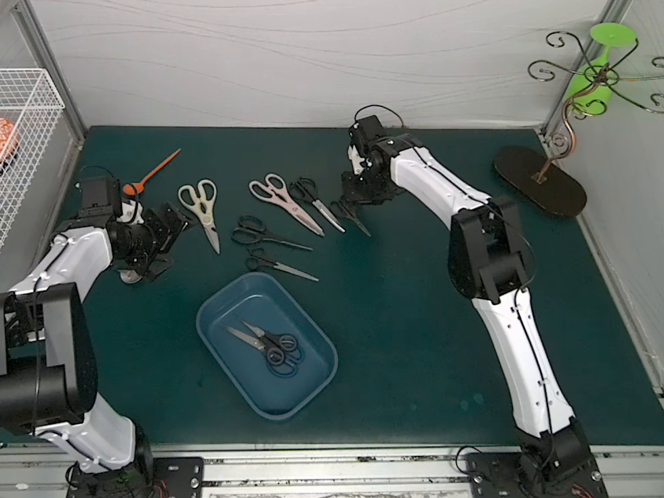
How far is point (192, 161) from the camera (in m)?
1.176
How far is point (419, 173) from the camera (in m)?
0.767
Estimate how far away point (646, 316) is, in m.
0.953
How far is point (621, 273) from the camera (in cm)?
103.0
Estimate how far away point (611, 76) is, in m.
0.878
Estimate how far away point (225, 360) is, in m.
0.869
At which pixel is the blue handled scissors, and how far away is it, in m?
(291, 363), 0.861 m
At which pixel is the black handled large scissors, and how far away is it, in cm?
(274, 347), 87.3 cm
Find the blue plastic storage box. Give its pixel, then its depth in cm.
(257, 299), 94.2 cm
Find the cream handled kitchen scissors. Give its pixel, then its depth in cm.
(201, 198), 109.4 cm
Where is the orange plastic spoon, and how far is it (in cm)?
(139, 188), 111.6 cm
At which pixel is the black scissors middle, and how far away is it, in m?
(250, 231), 1.046 m
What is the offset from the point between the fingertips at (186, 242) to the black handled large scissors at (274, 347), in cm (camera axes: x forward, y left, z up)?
-5.5, -16.6, -17.8
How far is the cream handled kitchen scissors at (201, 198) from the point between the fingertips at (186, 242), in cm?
18.2
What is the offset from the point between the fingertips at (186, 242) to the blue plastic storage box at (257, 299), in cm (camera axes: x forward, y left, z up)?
1.4, -13.2, -11.1
